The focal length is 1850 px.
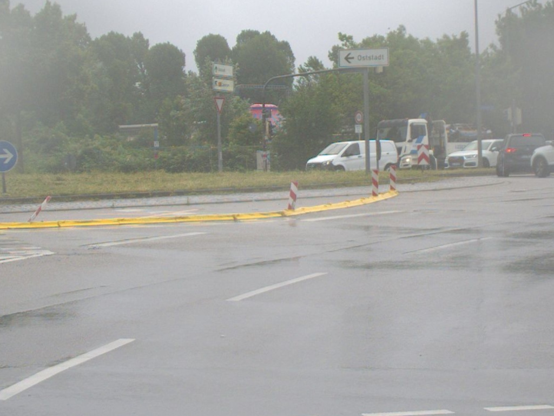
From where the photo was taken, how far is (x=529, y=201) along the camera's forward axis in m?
33.5

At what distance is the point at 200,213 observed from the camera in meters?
31.2

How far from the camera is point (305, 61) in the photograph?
45.6m

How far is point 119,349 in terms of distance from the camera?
12865 millimetres

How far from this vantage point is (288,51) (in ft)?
150

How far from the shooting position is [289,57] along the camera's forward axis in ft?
150

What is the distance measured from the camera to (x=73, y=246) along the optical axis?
23.3 meters

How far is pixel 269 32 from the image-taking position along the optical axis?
4591 cm
